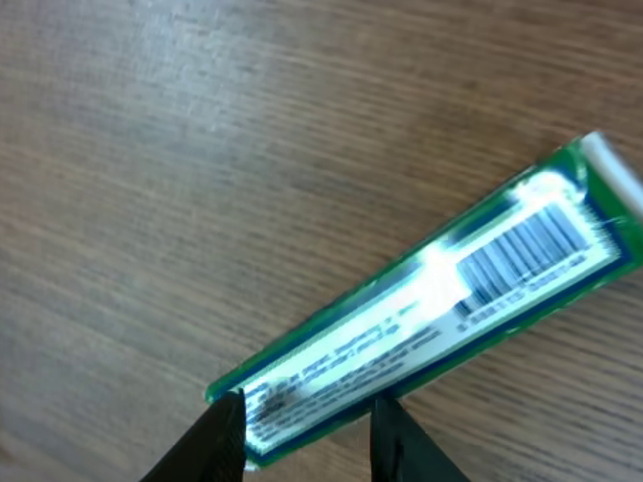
From where the picture was taken, the green pack at [440, 297] is about 0.08 metres away.
The surface at [37, 455] sits 0.18 metres from the camera.
A straight line from the surface at [399, 120] to the green pack at [440, 297] would be 0.05 metres long.
The distance from the camera to the surface at [492, 471] is 0.12 metres.
The z-distance from the camera to the surface at [327, 132] is 0.12 metres.
Looking through the camera, the surface at [66, 14] is about 0.13 metres away.
